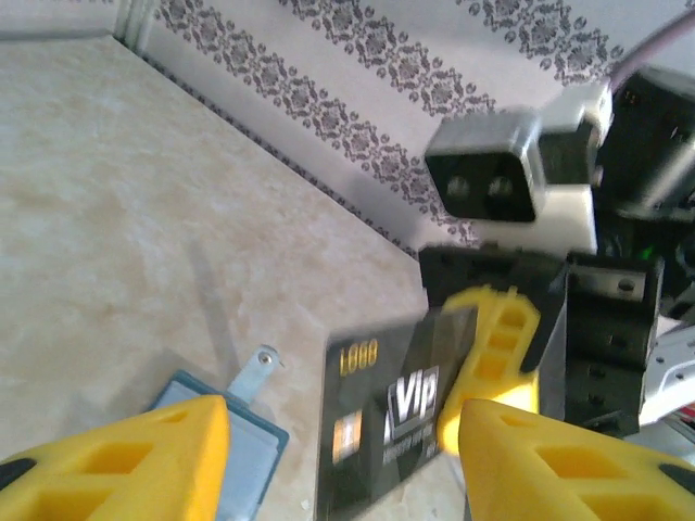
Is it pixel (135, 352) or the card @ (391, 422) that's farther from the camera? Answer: pixel (135, 352)
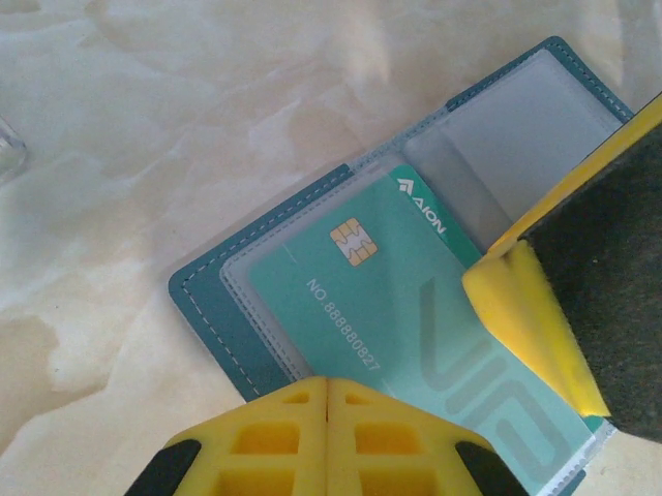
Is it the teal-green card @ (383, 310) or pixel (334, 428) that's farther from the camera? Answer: teal-green card @ (383, 310)
